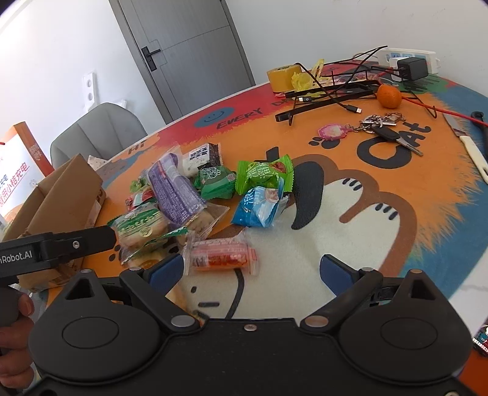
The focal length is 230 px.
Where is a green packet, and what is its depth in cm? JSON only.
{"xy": [251, 174], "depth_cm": 22.1}
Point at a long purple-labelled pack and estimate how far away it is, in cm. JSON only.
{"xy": [180, 202], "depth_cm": 21.1}
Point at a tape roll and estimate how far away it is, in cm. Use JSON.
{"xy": [280, 76], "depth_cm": 43.9}
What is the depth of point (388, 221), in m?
0.162
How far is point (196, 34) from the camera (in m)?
1.470
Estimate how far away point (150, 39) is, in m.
1.363
